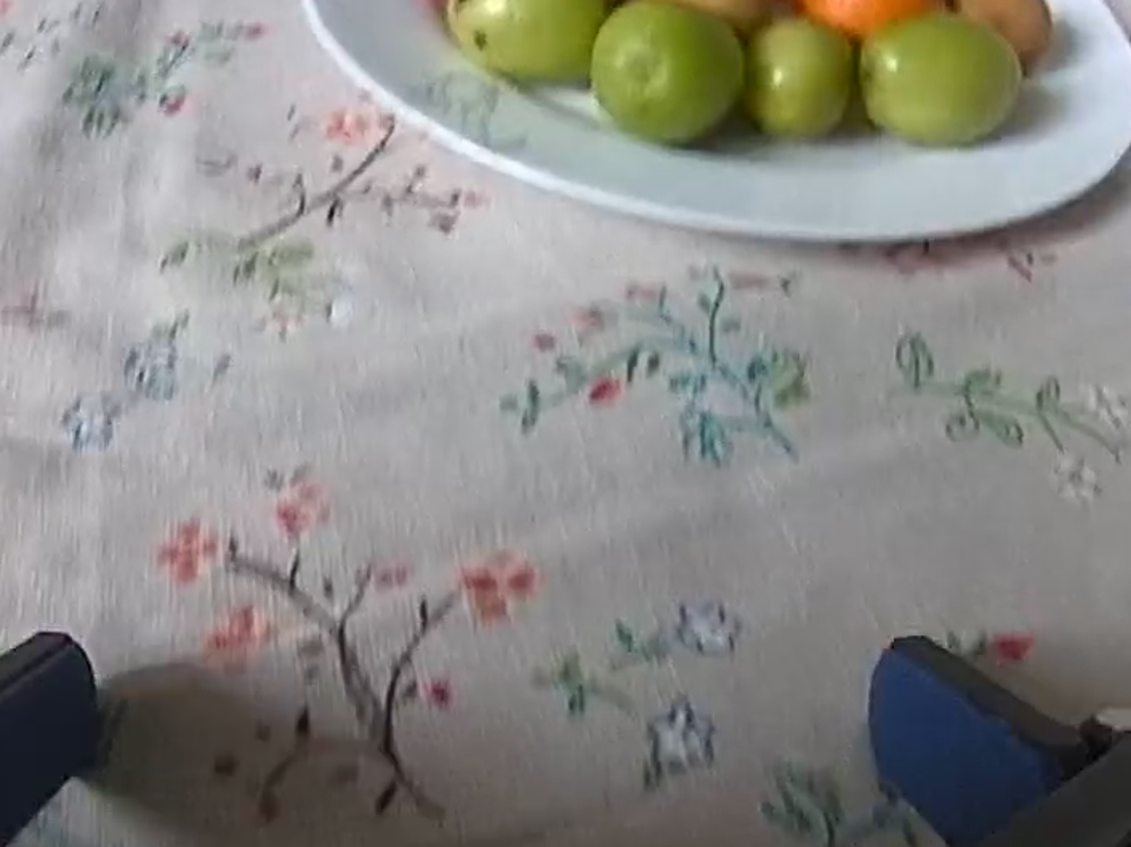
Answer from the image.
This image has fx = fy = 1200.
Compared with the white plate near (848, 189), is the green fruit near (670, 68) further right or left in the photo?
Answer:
left
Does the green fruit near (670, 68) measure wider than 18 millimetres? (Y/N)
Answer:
Y
